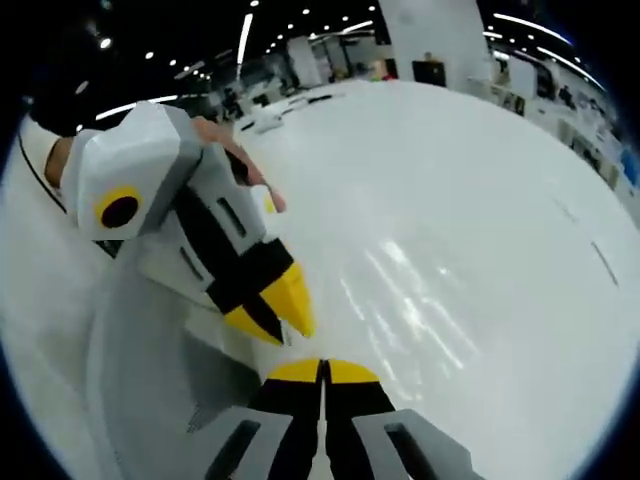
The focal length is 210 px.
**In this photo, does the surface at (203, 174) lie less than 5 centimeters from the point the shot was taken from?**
No

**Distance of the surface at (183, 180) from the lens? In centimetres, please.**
9.9 centimeters

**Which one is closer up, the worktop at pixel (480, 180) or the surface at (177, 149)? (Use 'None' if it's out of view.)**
The surface at (177, 149)

